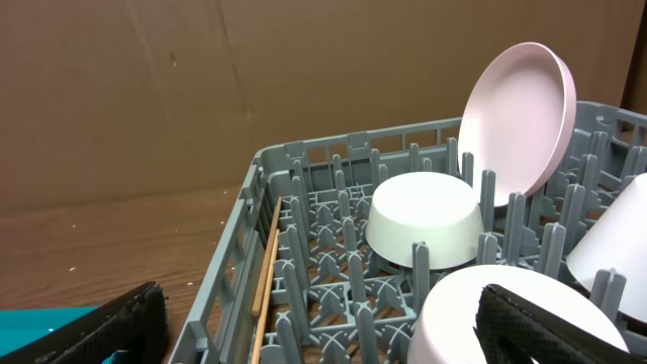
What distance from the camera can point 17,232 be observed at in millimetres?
610

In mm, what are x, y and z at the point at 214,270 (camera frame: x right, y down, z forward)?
(-82, 69, 253)

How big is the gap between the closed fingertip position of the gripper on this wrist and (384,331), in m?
0.204

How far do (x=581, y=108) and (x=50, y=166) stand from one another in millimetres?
940

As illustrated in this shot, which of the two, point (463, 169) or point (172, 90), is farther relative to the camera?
point (172, 90)

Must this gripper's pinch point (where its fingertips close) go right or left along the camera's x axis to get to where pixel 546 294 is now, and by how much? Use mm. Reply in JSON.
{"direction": "right", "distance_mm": 131}

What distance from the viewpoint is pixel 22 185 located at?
66.8 centimetres

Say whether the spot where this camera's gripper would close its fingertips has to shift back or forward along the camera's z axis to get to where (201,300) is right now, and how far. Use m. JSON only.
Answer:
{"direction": "forward", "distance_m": 0.130}

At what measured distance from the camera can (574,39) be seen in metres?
0.545

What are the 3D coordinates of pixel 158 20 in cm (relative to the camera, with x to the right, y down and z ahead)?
(-26.5, -26.1, 53.1)

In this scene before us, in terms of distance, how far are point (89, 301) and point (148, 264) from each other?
0.077 meters

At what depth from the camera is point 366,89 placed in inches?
22.84

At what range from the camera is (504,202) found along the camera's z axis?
1.169ft

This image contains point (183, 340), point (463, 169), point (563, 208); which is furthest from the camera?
point (463, 169)

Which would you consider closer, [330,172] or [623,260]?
[623,260]

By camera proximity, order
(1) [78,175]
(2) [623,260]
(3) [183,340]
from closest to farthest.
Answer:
(3) [183,340] → (2) [623,260] → (1) [78,175]

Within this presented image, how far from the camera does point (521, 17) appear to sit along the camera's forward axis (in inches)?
20.91

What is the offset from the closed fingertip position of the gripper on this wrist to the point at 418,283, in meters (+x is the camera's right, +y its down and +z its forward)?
(0.082, 0.051, 0.179)

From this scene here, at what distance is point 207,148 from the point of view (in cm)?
62.9

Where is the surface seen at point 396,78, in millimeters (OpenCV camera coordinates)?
(133, -178, 572)

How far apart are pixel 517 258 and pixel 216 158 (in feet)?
1.705

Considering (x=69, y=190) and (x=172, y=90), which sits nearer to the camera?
(x=172, y=90)

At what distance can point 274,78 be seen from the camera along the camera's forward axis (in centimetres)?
57.2

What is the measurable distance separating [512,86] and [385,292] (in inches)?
11.79

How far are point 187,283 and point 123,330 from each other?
1.174 feet

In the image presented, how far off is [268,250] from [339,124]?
0.974 feet

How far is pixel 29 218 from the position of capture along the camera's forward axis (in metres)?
0.661
